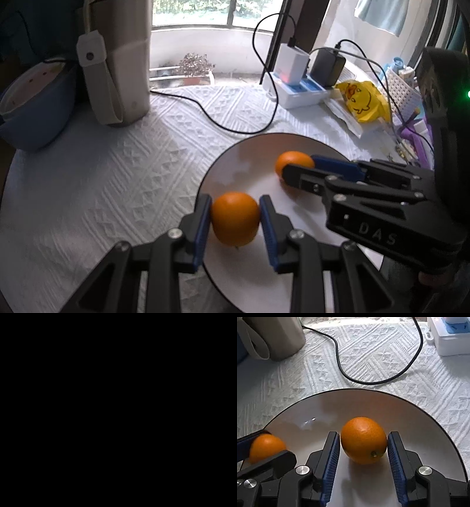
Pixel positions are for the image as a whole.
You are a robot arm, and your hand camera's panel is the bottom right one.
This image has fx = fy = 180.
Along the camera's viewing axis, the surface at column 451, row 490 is 2.8 inches out.
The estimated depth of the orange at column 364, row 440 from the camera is 4.5 inches.
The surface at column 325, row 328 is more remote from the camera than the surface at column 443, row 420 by 4.7 inches.
